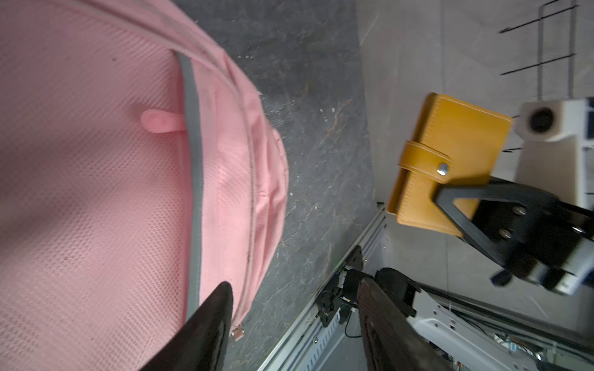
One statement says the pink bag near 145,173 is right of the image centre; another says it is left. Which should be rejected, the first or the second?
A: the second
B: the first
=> B
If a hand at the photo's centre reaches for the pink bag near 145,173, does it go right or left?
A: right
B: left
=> B
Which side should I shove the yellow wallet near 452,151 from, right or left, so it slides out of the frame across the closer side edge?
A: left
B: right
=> A
